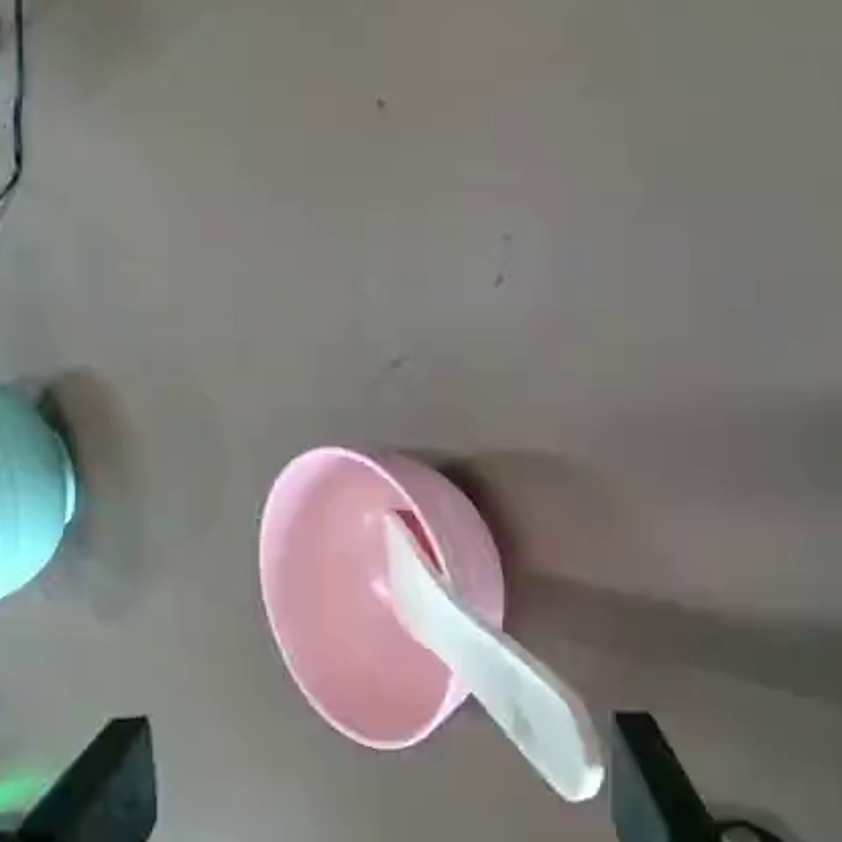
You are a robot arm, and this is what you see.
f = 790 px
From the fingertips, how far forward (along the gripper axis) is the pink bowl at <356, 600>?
Moving straight along its axis, the tool tip reaches the level of the pink bowl at <356, 600> after 20.0cm.

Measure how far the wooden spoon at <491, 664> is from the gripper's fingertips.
Distance from the claw tips to the wooden spoon at <491, 664> is estimated at 6.8cm.

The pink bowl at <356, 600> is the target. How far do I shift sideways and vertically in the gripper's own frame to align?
In gripper coordinates, pointing the fingers straight at the pink bowl at <356, 600> calls for a shift of 2.6cm to the left and 4.2cm down.

